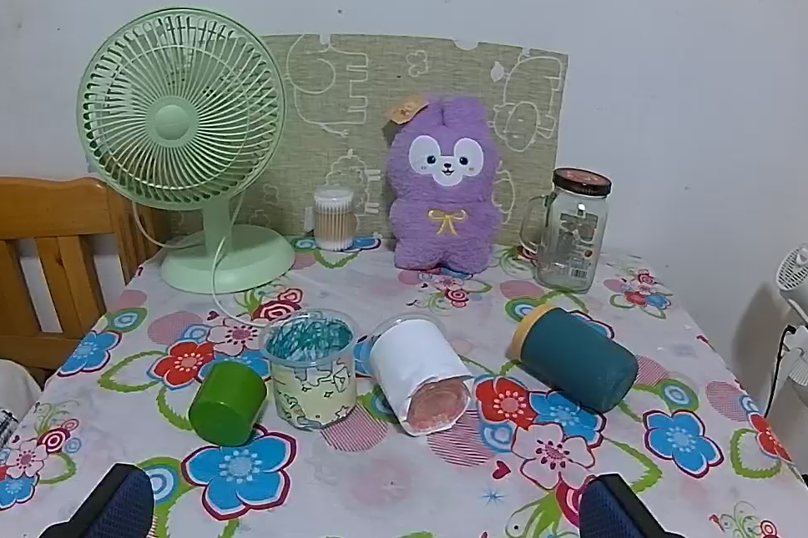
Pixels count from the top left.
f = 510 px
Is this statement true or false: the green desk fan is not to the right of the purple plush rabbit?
true
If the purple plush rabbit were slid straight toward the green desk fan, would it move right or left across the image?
left
